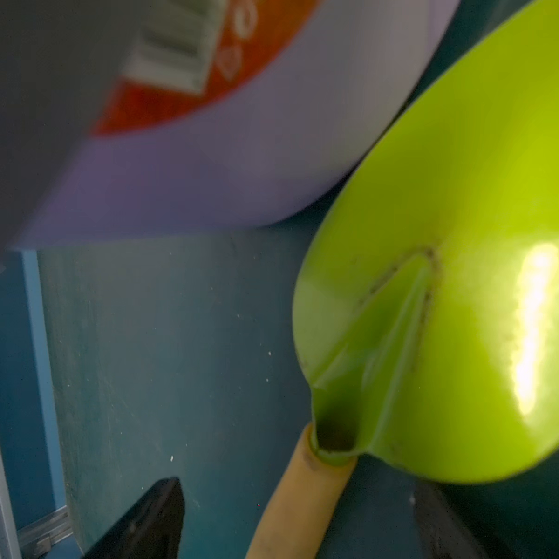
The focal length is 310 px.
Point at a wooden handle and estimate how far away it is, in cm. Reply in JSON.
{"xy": [296, 515], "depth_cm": 10.1}
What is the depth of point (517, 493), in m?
0.08
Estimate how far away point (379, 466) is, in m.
0.10
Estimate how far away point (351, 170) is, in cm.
8.9
